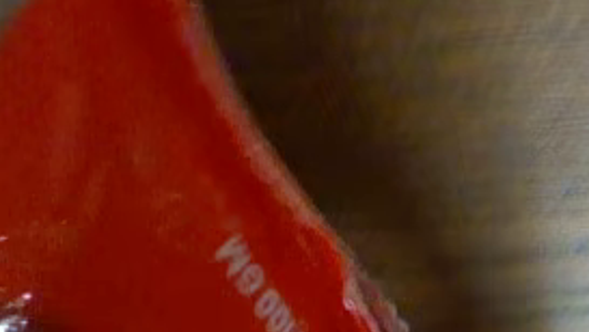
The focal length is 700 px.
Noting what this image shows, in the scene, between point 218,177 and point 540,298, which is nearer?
point 218,177

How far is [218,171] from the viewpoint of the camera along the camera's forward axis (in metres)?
0.071

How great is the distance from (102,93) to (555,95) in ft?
0.167

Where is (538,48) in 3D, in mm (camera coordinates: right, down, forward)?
(28, -13, 81)

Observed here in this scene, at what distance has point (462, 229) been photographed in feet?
0.298

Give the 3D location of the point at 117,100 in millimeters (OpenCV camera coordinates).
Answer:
(-17, -6, 70)

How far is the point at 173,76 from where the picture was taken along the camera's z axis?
7.1 centimetres

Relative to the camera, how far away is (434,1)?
0.266 ft

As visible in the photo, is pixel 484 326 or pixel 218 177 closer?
pixel 218 177

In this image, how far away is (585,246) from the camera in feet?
0.291

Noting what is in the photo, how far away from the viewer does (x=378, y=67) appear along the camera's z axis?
8.5 cm

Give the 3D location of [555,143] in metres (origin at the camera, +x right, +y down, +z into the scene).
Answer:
(0.032, -0.003, 0.084)

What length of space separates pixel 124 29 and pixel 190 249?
0.023 metres

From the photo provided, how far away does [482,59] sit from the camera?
82 mm

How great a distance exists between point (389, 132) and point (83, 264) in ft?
0.130

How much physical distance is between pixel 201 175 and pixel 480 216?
39 millimetres

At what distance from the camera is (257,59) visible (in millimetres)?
87

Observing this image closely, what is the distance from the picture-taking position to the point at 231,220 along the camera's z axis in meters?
0.071

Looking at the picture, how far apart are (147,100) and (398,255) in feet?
0.135

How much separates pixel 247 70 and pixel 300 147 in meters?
0.012
